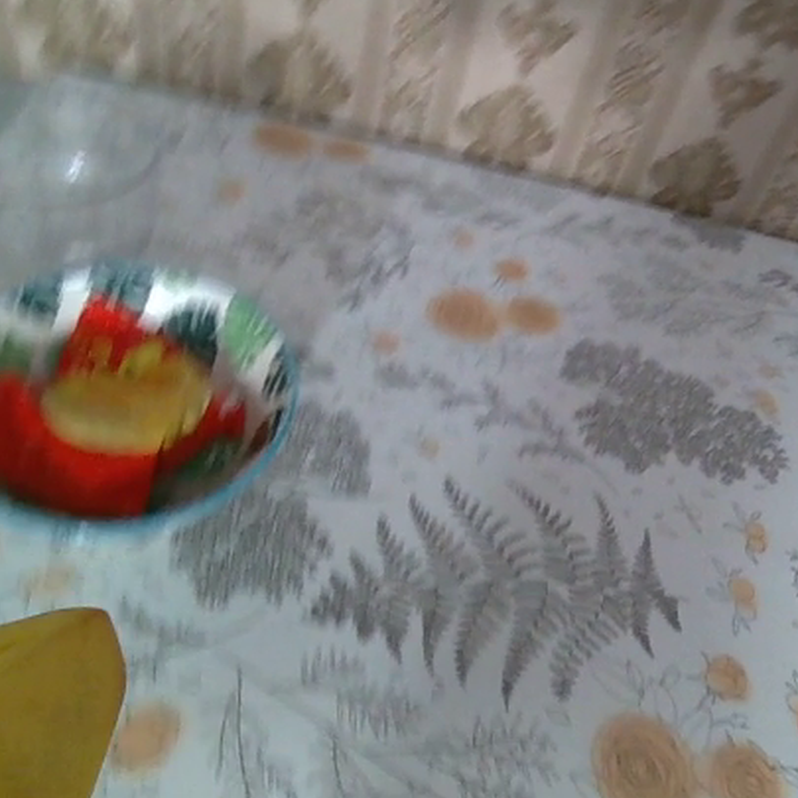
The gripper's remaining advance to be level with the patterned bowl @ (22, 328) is 19.6 cm.
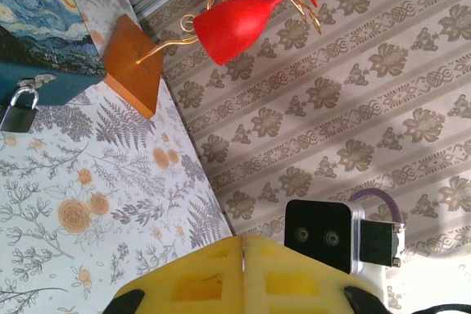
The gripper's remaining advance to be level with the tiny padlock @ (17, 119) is 23.1 cm.
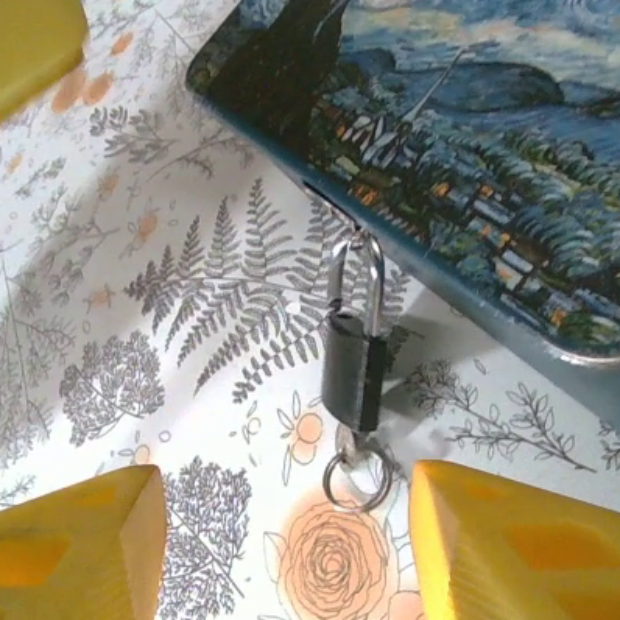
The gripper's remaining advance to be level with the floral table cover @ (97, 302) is 20.9 cm.
